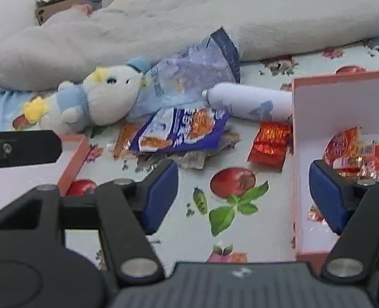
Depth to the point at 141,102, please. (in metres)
It's 0.688m away.
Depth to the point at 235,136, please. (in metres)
It's 0.606m away.
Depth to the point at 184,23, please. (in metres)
It's 0.872m away.
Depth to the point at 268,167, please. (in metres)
It's 0.530m away.
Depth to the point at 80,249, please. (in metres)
It's 0.478m away.
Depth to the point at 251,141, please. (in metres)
It's 0.588m away.
